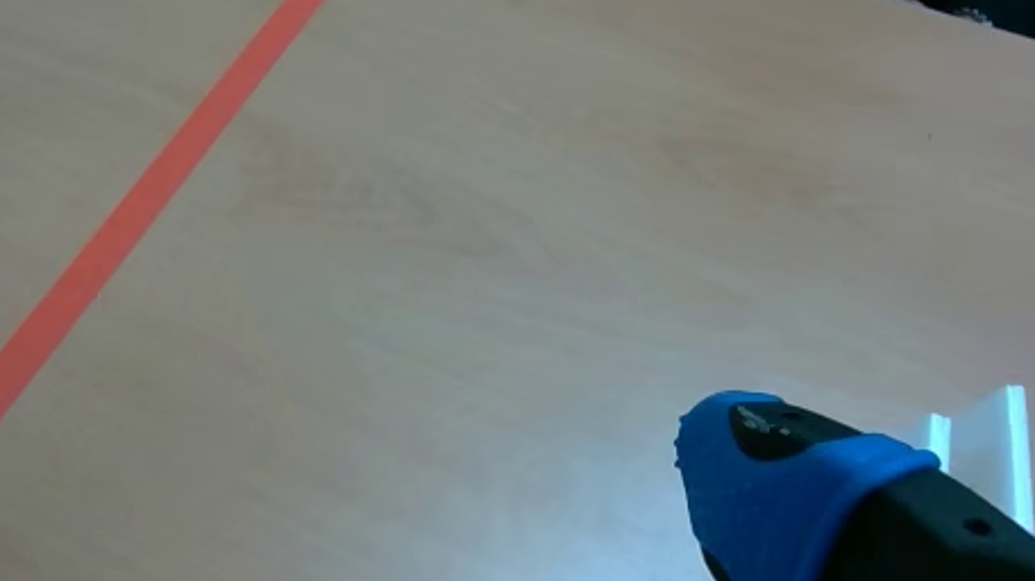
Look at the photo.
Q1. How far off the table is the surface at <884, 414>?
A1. 0.0 centimeters

